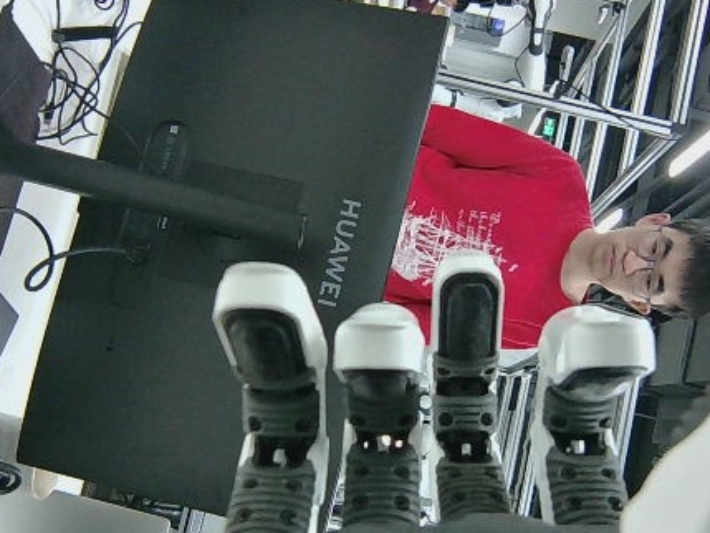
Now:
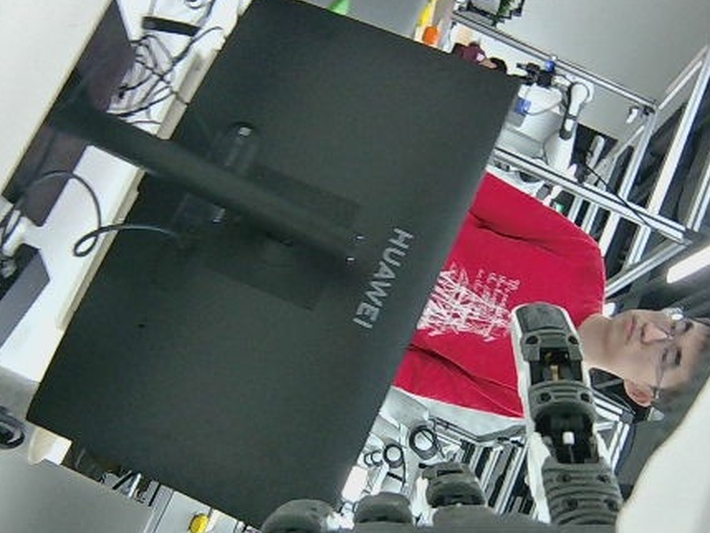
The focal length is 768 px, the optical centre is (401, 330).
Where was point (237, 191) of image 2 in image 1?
[171, 196]
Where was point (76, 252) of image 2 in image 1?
[30, 286]
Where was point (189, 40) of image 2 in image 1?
[110, 42]
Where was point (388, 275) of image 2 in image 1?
[343, 249]
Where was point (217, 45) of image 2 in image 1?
[134, 45]
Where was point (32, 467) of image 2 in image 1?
[43, 503]
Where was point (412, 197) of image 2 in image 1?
[356, 165]
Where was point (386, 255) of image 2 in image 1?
[339, 229]
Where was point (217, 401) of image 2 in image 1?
[199, 409]
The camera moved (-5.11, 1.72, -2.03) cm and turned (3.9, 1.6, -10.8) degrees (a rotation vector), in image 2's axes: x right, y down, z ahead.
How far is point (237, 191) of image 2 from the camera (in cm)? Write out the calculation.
In image 1: (171, 196)
Lens distortion: small
With the camera's turn undone = (171, 196) rotated by (-3.9, -1.6, 10.8) degrees = (175, 206)
Disparity in x = 175 - 237 = -62 px
Pixels from centre = 175 - 401 = -226 px
Depth = (focal length * move right - pixels from centre * move ahead) / disparity = (768 * (-5.11) - (-226) * (-2.03)) / (-62) = (-3924.48 - 458.78) / (-62) = -4383.26 / (-62) = 70.7 cm
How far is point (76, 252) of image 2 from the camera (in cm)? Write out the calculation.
In image 1: (30, 286)
Lens distortion: small
With the camera's turn undone = (30, 286) rotated by (-3.9, -1.6, 10.8) degrees = (15, 266)
Disparity in x = 15 - 76 = -61 px
Pixels from centre = 15 - 401 = -386 px
Depth = (focal length * move right - pixels from centre * move ahead) / disparity = (768 * (-5.11) - (-386) * (-2.03)) / (-61) = (-3924.48 - 783.58) / (-61) = -4708.06 / (-61) = 77.2 cm
